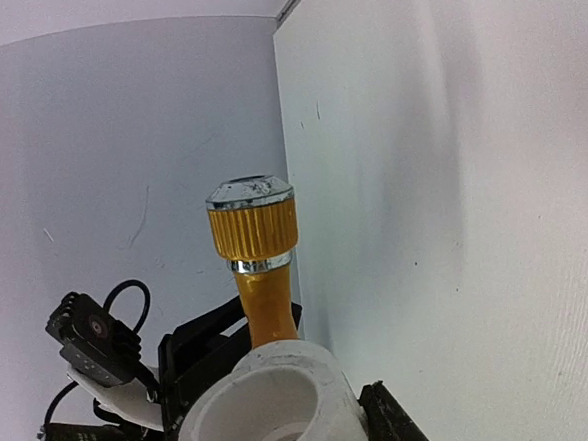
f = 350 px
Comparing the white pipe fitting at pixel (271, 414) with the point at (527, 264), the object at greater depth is the point at (527, 264).
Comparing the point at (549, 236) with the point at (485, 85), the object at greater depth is the point at (485, 85).
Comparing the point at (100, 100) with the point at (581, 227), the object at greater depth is the point at (100, 100).
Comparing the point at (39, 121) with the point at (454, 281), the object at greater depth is the point at (39, 121).
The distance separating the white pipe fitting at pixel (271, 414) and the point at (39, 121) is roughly 645 millimetres.
